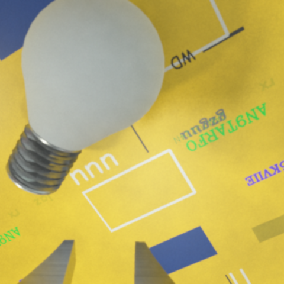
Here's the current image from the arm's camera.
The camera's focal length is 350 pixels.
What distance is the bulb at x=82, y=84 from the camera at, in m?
approx. 0.113 metres
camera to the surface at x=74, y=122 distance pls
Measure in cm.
approx. 12.3 centimetres
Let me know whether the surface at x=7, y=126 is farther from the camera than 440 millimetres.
no
